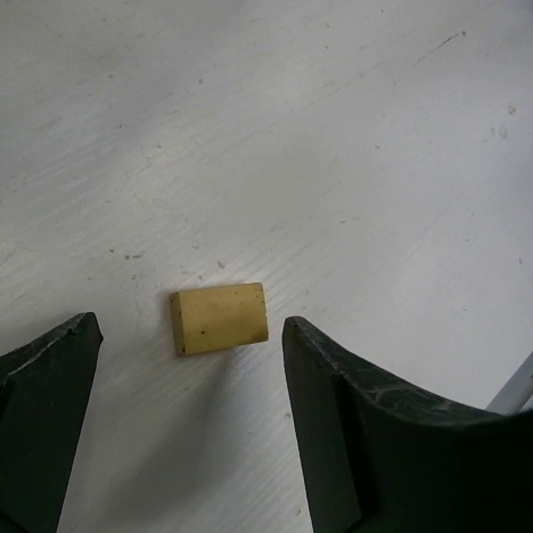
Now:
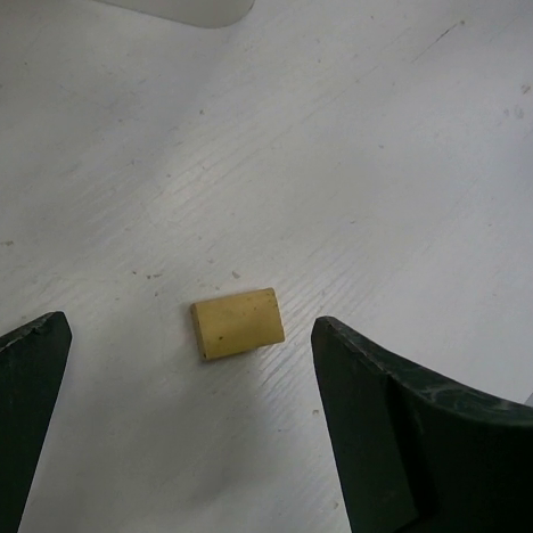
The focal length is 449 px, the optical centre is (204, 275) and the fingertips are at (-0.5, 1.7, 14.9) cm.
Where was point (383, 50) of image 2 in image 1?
[388, 47]
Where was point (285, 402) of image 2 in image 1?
[257, 403]
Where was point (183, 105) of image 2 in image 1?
[182, 70]
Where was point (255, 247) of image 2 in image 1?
[244, 237]
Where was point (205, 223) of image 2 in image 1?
[193, 205]
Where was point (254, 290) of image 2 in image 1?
[241, 284]
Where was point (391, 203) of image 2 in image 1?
[380, 206]
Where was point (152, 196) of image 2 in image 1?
[138, 167]
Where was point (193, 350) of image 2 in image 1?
[168, 342]
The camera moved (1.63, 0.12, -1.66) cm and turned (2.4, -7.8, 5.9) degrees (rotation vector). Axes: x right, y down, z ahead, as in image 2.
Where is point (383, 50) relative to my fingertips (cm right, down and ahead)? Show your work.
Same point in image 1: (388, 47)
Lens distortion: small
Corrected for the turn = (388, 47) rotated by (-2.4, 7.8, -5.9) degrees = (434, 35)
Parallax in x = 434 - 383 = 51 px
Pixels from centre = 434 - 204 = 230 px
Depth = (focal length · move right - pixels from centre · move ahead) / parallax = (449 · 1.63 - 230 · (-1.66)) / 51 = (731.87 - (-381.8)) / 51 = 1113.67 / 51 = 21.8 cm
Right of the camera ≈ 8.8 cm
Down from the camera ≈ -11.1 cm
From the fingertips = (right, down, depth) - fingertips = (8.8, -11.1, 21.8) - (-0.5, 1.7, 14.9) = (9.3, -12.8, 6.9) cm
Between the fingers? no
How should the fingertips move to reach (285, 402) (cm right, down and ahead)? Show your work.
Same point in image 1: (257, 403)
Lens distortion: small
Corrected for the turn = (257, 403) rotated by (-2.4, 7.8, -5.9) degrees = (336, 418)
Parallax in x = 336 - 285 = 51 px
Pixels from centre = 336 - 204 = 132 px
Depth = (focal length · move right - pixels from centre · move ahead) / parallax = (449 · 1.63 - 132 · (-1.66)) / 51 = (731.87 - (-219.12)) / 51 = 950.99 / 51 = 18.6 cm
Right of the camera = (x - centre x) · depth / focal length = (285 - 204) · 18.6 / 449 = 3.4 cm
Down from the camera = (y - centre y) · depth / focal length = (402 - 275) · 18.6 / 449 = 5.3 cm
From the fingertips = (right, down, depth) - fingertips = (3.4, 5.3, 18.6) - (-0.5, 1.7, 14.9) = (3.9, 3.6, 3.7) cm
Between the fingers? no
